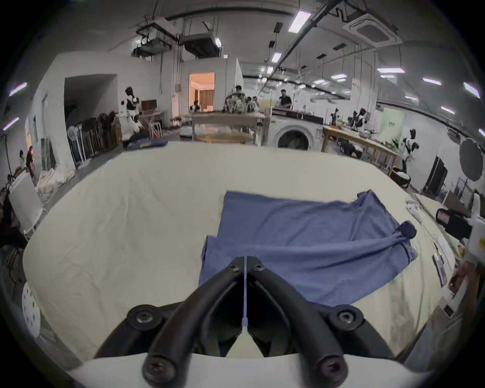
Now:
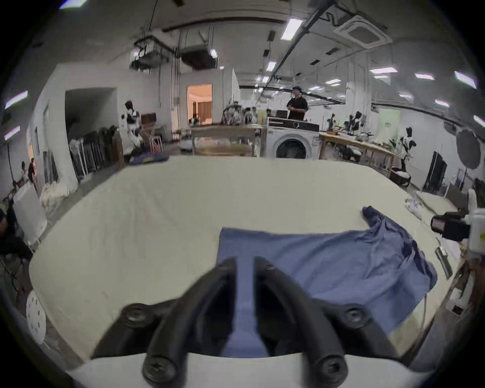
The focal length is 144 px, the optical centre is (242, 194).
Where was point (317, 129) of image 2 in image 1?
[320, 122]
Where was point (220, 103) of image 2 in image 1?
[223, 92]
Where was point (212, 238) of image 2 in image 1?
[210, 227]
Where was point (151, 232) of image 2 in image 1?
[146, 219]
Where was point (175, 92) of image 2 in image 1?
[177, 79]
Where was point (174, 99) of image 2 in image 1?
[176, 86]
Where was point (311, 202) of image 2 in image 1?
[314, 195]
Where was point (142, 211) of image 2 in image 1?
[137, 197]
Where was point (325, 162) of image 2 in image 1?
[326, 154]
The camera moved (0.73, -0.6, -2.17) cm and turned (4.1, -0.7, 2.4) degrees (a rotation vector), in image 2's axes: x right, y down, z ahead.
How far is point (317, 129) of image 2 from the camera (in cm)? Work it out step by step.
In image 1: (320, 122)
Lens distortion: too large to triangulate
Depth by eye ≈ 133.5 cm
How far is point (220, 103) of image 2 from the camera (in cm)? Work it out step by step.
In image 1: (223, 92)
Lens distortion: too large to triangulate
Depth by eye ≈ 531.5 cm
